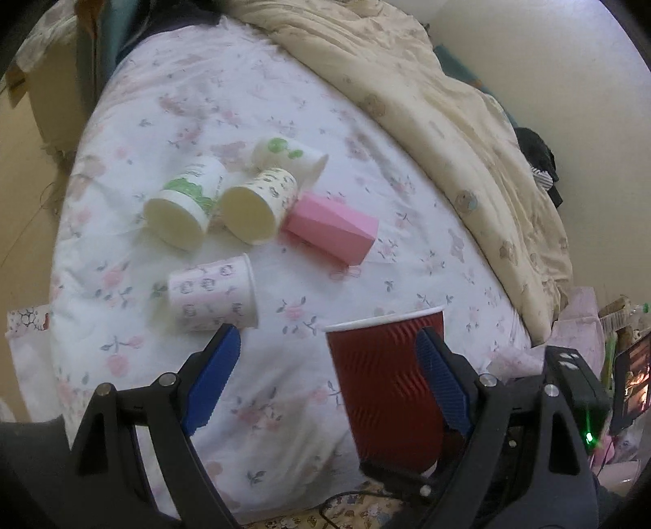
closer to camera (the beige quilt at column 427, row 92 vs the surface at column 405, row 101):
the surface at column 405, row 101
farther from viewpoint the surface at column 238, row 283 vs the floral bedsheet at column 284, row 102:
the floral bedsheet at column 284, row 102
the surface at column 347, row 228 z distance from camera:
27.9 centimeters
nearest to cam (the surface at column 120, row 286|the surface at column 298, row 191):
the surface at column 120, row 286
range the surface at column 191, row 413 to the beige quilt at column 427, row 92:
88.2 centimeters
the surface at column 191, row 413 depth value:
6.1 centimeters
